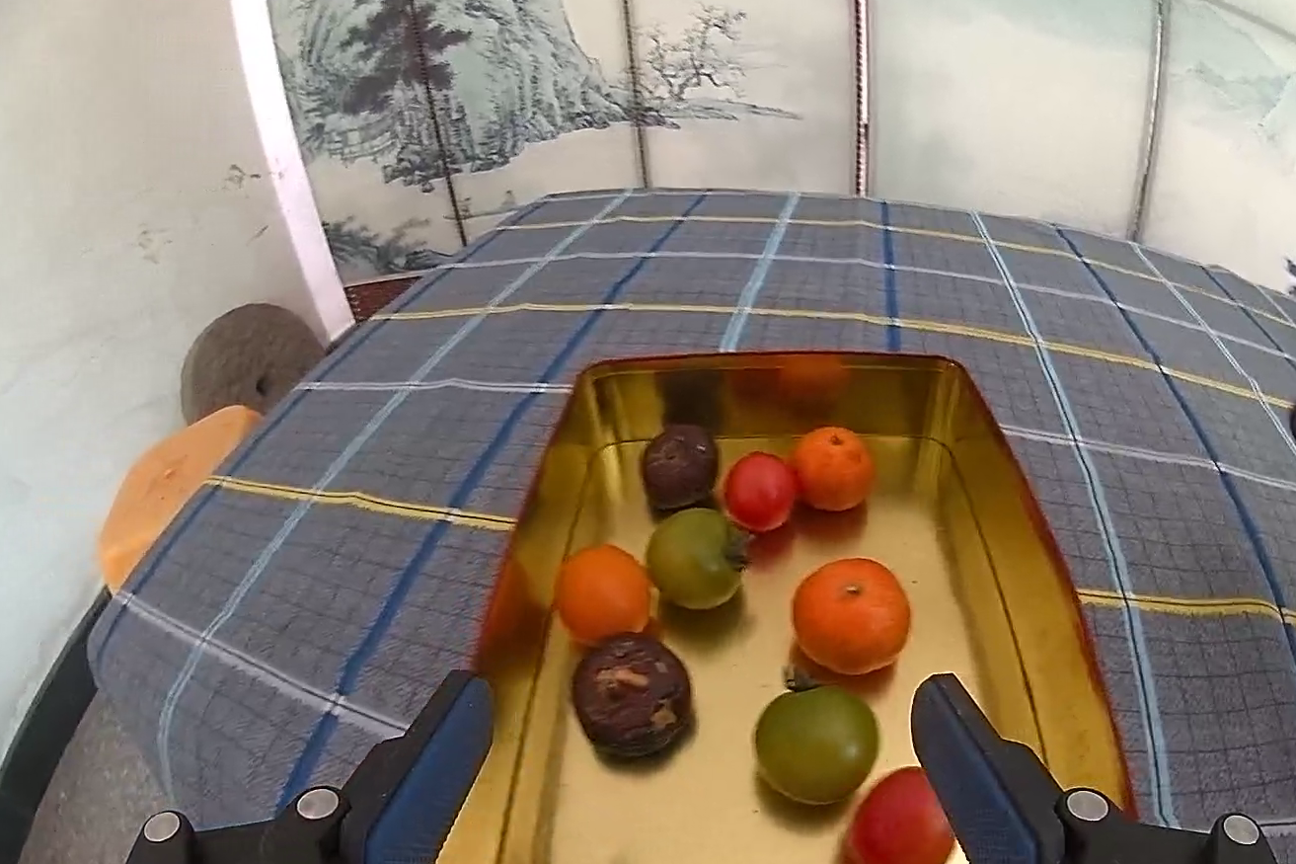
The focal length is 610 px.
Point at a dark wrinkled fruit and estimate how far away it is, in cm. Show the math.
Pixel: (628, 687)
Edge pixels: (609, 637), (657, 751)
Apparent span = sqrt((657 - 609)**2 + (751 - 637)**2) = 124 px
True span ~ 3.9 cm
Depth = focal length * true span / apparent span = 610 * 3.9 / 124 = 19.2 cm
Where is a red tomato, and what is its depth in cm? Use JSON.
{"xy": [902, 838], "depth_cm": 13.7}
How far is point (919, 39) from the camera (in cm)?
68.0
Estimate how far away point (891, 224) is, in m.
0.546
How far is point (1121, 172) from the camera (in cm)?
71.0
